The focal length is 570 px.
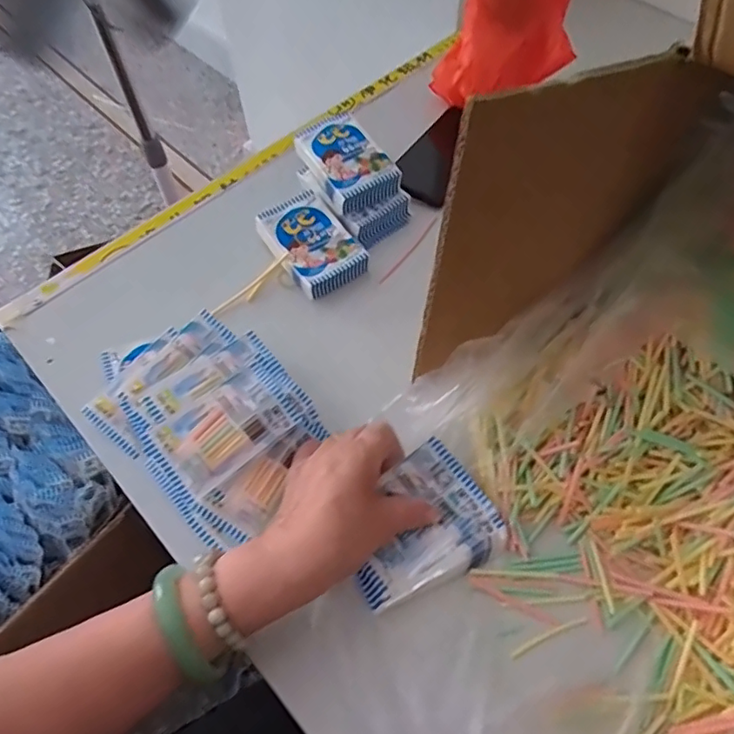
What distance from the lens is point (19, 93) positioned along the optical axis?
1.936 m

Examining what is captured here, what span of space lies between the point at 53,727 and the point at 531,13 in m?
0.709

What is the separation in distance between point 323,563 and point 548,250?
0.269 metres

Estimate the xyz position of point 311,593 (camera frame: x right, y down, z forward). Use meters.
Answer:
(-0.034, 0.141, 0.356)

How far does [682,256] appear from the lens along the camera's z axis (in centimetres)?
41.7

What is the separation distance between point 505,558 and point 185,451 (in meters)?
0.249

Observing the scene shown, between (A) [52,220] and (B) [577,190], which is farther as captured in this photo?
(A) [52,220]

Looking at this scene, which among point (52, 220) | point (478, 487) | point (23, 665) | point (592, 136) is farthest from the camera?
point (52, 220)

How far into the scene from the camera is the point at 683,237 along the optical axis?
1.357ft

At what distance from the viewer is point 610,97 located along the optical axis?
37.9 centimetres

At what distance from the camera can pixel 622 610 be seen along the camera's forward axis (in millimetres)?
401

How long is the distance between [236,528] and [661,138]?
15.99 inches

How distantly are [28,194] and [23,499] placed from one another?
142.5 cm

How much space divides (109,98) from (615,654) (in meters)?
2.040

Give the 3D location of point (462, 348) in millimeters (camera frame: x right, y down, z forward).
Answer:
(69, -13, 417)

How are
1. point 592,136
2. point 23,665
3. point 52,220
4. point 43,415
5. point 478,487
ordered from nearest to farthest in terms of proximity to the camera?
point 23,665 → point 592,136 → point 478,487 → point 43,415 → point 52,220

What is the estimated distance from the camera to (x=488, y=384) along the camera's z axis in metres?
0.430

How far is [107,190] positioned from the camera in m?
1.667

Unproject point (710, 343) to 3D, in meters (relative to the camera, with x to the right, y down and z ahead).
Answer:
(0.250, -0.017, 0.421)

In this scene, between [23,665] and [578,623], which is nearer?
[23,665]

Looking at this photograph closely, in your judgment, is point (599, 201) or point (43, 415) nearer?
point (599, 201)

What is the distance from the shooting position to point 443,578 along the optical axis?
1.338 ft

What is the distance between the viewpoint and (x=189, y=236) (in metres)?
0.626
